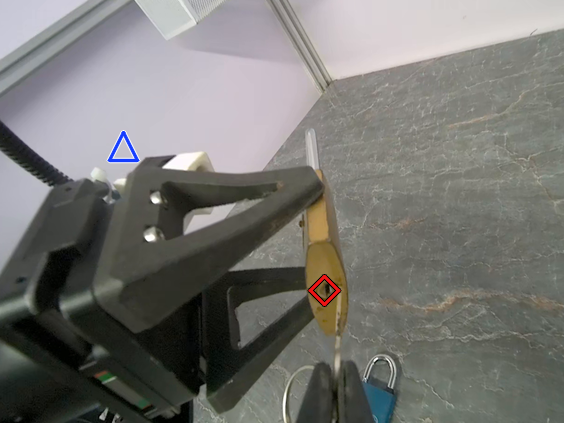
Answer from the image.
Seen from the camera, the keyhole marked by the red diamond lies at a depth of 128 mm.
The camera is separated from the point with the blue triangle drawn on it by 626 mm.
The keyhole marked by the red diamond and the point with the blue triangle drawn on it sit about 600 mm from each other.
